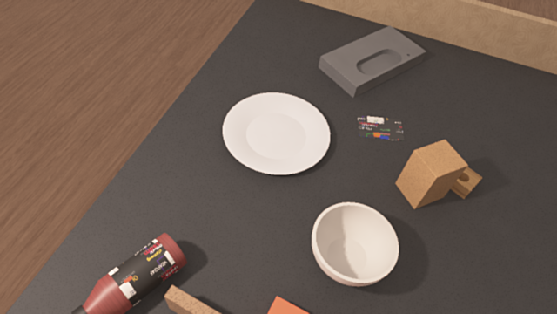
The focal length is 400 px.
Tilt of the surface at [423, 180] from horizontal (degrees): 90
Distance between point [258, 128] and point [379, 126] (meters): 0.236
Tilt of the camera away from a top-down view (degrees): 38
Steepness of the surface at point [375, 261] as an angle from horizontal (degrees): 51
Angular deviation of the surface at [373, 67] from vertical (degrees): 90
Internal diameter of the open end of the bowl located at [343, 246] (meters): 0.112
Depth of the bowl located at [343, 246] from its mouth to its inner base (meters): 0.054
